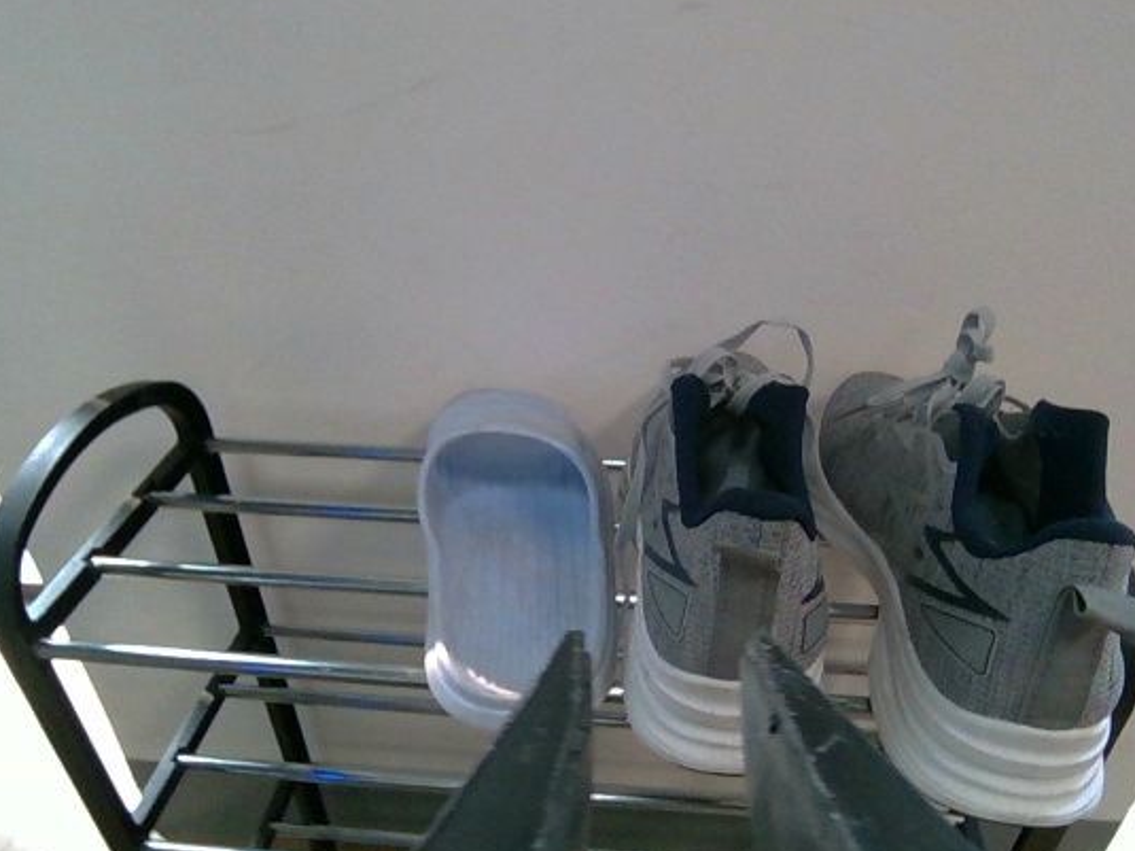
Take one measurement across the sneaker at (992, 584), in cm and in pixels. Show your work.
Actual span ≈ 18.1 cm
Edges: (938, 373), (1055, 825)
Apparent span = √((1055 - 938)² + (825 - 373)²) = 467 px
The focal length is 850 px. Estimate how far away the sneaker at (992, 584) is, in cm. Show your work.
Distance = focal length · actual span / apparent span = 850 · 18.1 / 467 = 32.9 cm
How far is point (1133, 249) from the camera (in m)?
0.46
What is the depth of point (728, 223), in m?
0.47
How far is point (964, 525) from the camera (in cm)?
29.9
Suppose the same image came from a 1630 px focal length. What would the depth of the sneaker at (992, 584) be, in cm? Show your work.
Distance = focal length · actual span / apparent span = 1630 · 18.1 / 467 = 63.2 cm
